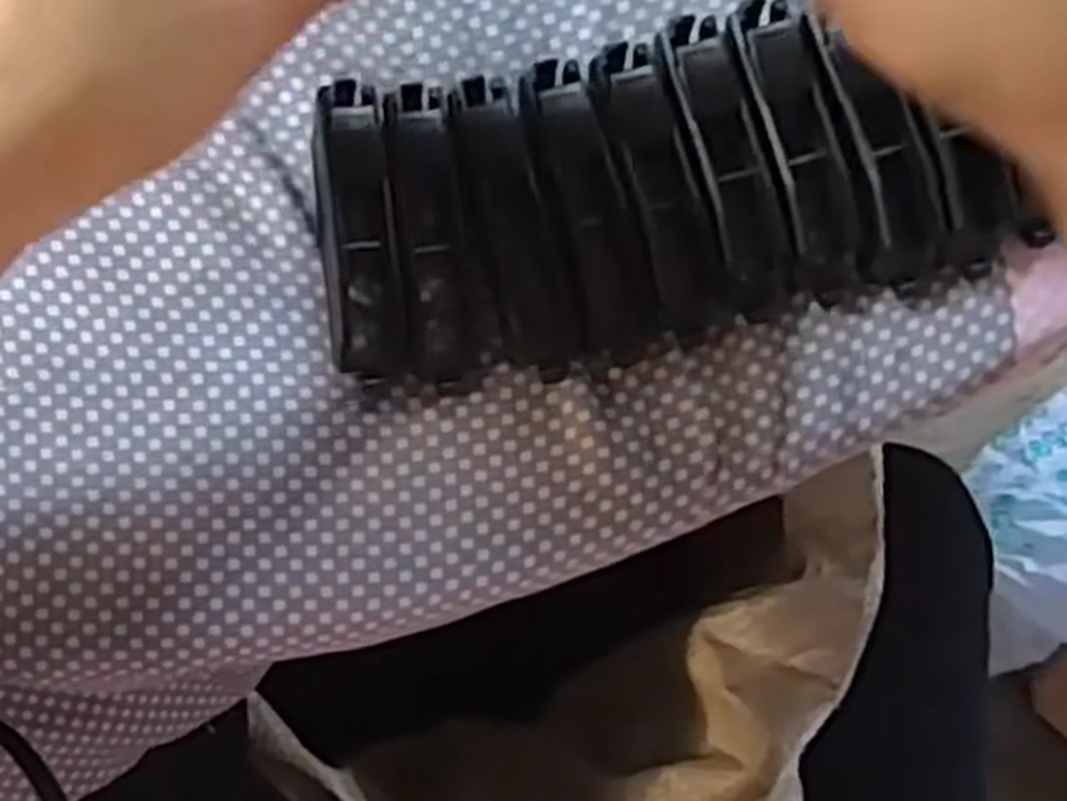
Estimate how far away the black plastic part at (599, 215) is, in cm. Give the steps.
Endpoints: (575, 62), (607, 364)
Actual size ≈ 7.7 cm
Size in pixels = √((607 − 575)² + (364 − 62)²) = 304 px
Focal length ≈ 1170 px
Depth = focal length × actual size / size in pixels = 1170 × 7.7 / 304 = 29.6 cm
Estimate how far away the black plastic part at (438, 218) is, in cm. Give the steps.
Endpoints: (428, 86), (458, 386)
Actual size ≈ 7.6 cm
Size in pixels = √((458 − 428)² + (386 − 86)²) = 301 px
Depth = focal length × actual size / size in pixels = 1170 × 7.6 / 301 = 29.5 cm
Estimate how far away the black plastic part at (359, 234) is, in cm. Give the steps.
Endpoints: (343, 79), (370, 387)
Actual size ≈ 7.8 cm
Size in pixels = √((370 − 343)² + (387 − 79)²) = 309 px
Depth = focal length × actual size / size in pixels = 1170 × 7.8 / 309 = 29.5 cm
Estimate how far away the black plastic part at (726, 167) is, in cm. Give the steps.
Endpoints: (705, 20), (759, 319)
Actual size ≈ 7.7 cm
Size in pixels = √((759 − 705)² + (319 − 20)²) = 304 px
Depth = focal length × actual size / size in pixels = 1170 × 7.7 / 304 = 29.6 cm
